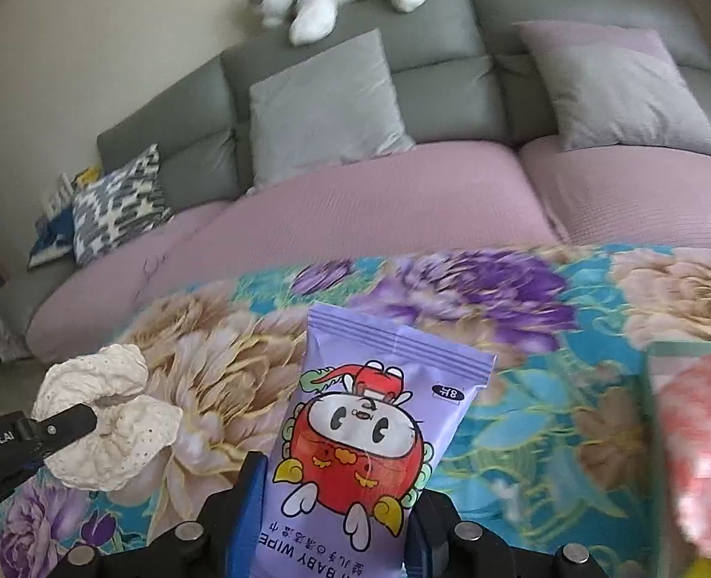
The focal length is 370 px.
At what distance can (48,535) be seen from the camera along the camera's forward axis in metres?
0.20

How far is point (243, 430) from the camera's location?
25.1 centimetres

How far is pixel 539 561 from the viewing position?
0.199 feet

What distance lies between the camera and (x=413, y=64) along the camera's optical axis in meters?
0.84

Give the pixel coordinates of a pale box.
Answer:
(658, 480)

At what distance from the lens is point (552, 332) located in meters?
0.25

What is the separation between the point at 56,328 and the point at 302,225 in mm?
841

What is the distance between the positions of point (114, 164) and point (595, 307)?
1697 mm

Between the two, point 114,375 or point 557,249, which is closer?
point 114,375

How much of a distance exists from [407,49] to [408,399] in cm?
98.9

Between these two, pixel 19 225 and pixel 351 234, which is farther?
pixel 19 225

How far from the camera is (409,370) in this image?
0.353 ft

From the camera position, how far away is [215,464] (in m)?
0.23

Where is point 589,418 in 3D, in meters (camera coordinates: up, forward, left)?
(-0.069, 0.183, -0.144)

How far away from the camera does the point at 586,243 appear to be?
1.257ft

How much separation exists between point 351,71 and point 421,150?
27.6cm

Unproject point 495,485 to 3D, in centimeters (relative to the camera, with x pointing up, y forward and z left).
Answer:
(-10.1, 17.0, -7.8)

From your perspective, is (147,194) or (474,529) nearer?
(474,529)
